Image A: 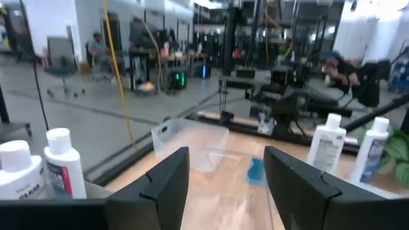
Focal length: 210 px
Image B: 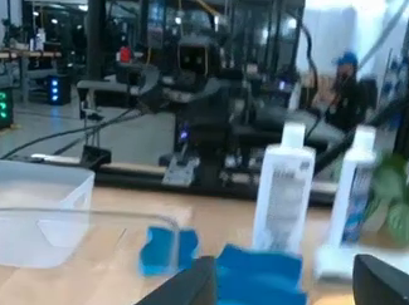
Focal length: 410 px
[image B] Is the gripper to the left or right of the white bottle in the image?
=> left
